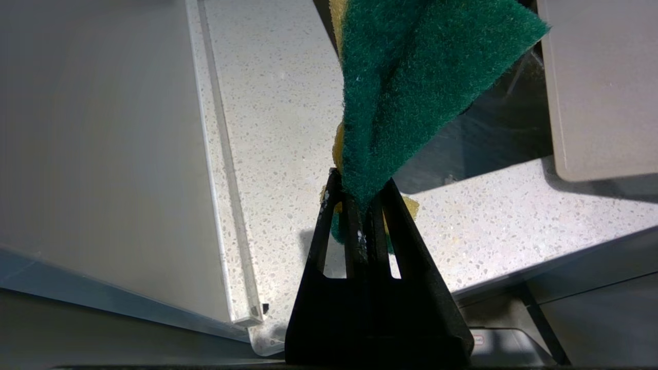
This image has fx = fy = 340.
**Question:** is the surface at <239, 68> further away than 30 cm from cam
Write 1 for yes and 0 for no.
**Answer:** 1

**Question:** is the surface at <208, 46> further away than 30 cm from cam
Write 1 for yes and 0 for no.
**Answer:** 1

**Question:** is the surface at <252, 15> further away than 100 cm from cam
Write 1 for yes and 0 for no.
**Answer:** 0

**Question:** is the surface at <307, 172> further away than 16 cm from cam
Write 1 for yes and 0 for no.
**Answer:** 1

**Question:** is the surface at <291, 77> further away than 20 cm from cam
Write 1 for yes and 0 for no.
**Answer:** 1

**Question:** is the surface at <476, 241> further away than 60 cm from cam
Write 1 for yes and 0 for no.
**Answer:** 0

